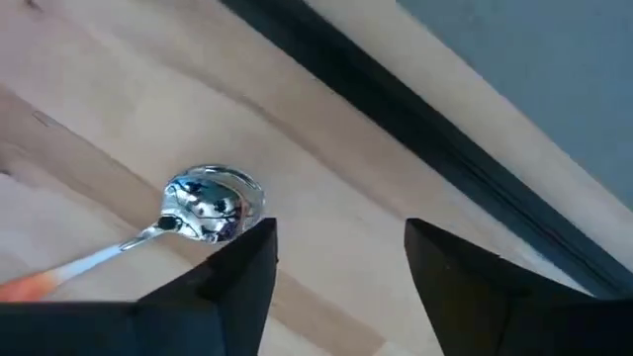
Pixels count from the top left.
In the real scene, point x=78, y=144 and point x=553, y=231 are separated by 0.246 m, point to point.
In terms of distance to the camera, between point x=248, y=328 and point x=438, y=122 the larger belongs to point x=438, y=122.
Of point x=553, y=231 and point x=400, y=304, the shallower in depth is point x=553, y=231.
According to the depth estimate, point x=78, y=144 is 0.165 m from the camera.
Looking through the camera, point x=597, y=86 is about 0.150 m away.
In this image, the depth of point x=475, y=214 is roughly 0.169 m.
